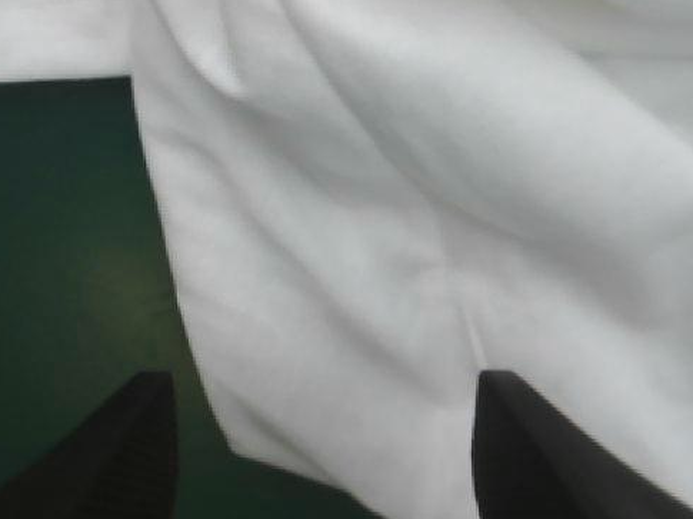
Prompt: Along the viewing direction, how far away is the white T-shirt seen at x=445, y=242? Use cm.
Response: 17.5 cm

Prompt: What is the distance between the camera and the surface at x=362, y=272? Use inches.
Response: 6.8 in

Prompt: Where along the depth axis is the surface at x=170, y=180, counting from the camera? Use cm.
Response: 16.8 cm

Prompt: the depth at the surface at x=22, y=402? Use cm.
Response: 18.8 cm

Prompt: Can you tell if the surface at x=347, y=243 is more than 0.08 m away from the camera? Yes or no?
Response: yes

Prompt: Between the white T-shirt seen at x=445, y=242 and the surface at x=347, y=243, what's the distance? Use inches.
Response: 1.0 in

